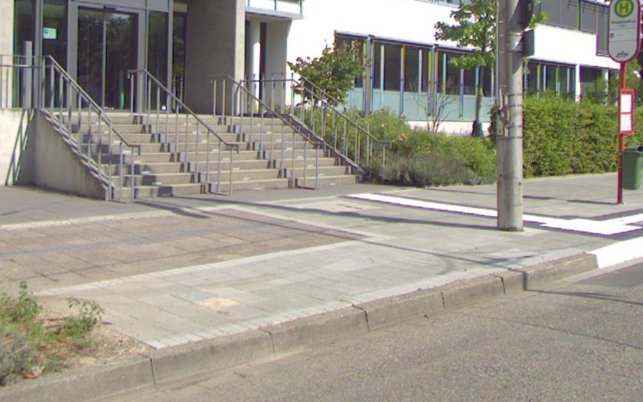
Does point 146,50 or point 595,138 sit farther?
point 595,138

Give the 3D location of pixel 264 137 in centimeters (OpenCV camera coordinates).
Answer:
(-120, -126, 1574)

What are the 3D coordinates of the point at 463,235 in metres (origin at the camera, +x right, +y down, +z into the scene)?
(1.66, 0.38, 9.48)

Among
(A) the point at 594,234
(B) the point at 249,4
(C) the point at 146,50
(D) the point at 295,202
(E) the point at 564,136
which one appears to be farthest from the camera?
(B) the point at 249,4

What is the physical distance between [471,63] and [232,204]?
425 inches

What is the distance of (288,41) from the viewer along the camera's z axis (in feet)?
76.4

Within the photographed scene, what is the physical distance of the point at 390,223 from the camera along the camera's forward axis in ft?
33.3

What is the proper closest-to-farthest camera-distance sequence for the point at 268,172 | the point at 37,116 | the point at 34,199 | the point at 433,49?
the point at 34,199 < the point at 37,116 < the point at 268,172 < the point at 433,49

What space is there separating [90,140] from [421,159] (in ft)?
22.0

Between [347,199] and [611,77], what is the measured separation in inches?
1282

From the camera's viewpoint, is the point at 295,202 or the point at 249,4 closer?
the point at 295,202

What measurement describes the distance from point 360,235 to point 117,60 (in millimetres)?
12716

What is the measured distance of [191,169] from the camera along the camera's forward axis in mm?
13079

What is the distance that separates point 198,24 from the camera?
63.2 feet

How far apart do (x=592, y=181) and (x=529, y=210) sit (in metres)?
6.16

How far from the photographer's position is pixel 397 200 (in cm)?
1244

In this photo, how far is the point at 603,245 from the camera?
9.25 m

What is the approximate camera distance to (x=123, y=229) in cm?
879

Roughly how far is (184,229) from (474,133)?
1009cm

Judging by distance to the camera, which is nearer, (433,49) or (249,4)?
(249,4)

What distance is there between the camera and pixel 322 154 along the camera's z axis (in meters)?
15.9

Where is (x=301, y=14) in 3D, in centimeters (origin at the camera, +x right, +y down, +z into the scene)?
(-62, -556, 2342)

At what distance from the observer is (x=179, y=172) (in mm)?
12777
